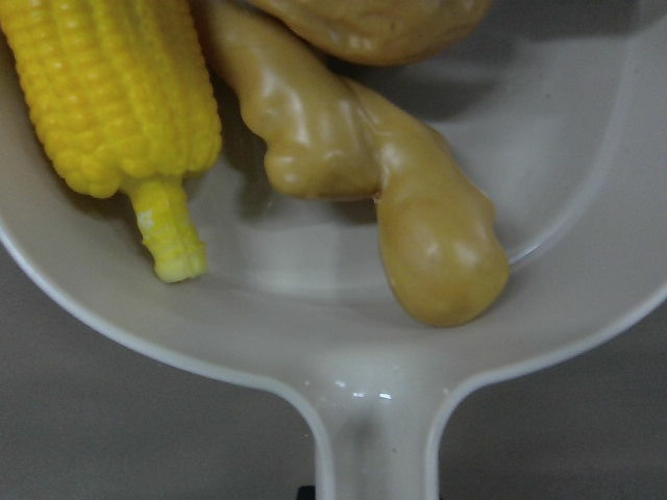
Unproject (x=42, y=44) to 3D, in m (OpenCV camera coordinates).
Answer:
(-0.081, -0.058, 0.133)

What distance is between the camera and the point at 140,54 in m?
0.138

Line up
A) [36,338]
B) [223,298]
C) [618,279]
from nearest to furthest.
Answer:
1. [618,279]
2. [223,298]
3. [36,338]

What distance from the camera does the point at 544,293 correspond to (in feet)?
0.513

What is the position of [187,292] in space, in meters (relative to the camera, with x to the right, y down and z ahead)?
(-0.048, 0.013, 0.157)

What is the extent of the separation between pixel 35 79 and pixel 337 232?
0.104m

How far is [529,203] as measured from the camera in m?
0.188

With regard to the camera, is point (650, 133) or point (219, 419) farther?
point (219, 419)

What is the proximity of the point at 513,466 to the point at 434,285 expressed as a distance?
11.9 centimetres

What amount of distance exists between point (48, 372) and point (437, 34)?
184 mm

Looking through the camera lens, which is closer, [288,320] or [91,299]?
[91,299]

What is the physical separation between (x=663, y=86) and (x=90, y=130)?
0.620 feet

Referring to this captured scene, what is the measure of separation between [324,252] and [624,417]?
0.518 feet

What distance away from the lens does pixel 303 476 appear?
0.204 meters

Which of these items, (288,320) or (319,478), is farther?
(288,320)

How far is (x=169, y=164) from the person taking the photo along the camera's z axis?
0.143 metres

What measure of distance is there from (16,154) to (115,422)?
111 mm

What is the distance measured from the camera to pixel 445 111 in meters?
0.181

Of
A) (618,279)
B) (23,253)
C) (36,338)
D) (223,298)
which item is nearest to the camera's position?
(23,253)

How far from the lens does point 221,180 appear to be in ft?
0.579

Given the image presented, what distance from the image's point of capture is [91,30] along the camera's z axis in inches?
5.23

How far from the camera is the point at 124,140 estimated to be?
135 mm

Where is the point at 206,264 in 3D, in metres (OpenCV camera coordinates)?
(-0.042, 0.004, 0.161)
